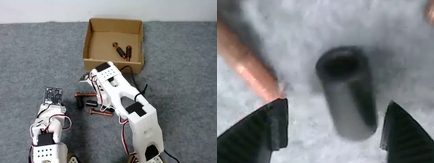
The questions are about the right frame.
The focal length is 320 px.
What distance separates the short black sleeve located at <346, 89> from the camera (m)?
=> I'd say 0.104 m.
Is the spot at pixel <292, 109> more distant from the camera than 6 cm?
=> Yes
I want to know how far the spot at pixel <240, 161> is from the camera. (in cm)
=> Its depth is about 9.6 cm.
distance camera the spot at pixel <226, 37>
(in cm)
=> I'd say 10.5 cm.
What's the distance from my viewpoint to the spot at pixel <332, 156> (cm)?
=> About 17.0 cm.
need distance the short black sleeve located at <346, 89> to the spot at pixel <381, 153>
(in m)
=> That's roughly 0.068 m.
